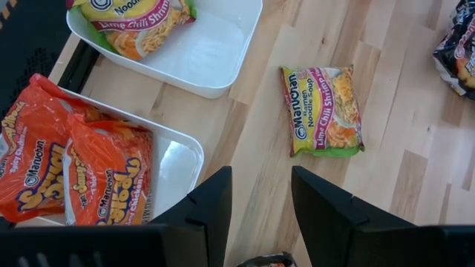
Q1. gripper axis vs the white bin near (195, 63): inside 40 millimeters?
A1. No

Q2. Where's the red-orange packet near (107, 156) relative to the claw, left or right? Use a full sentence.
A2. To grasp the red-orange packet near (107, 156), the jaws have to slide left.

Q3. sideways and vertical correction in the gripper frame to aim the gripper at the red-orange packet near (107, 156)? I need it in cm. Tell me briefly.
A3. You'd move 14.0 centimeters left and 4.3 centimeters down.

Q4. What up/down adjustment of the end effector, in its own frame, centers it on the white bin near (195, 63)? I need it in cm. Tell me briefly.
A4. Move 3.6 centimeters up.

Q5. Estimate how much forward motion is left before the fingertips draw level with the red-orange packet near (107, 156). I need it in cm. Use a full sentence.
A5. Along where the gripper points, the separation between its tips and the red-orange packet near (107, 156) is 11.7 centimeters.

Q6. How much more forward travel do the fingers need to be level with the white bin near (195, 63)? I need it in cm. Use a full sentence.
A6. The gripper's remaining advance to be level with the white bin near (195, 63) is 26.5 centimeters.

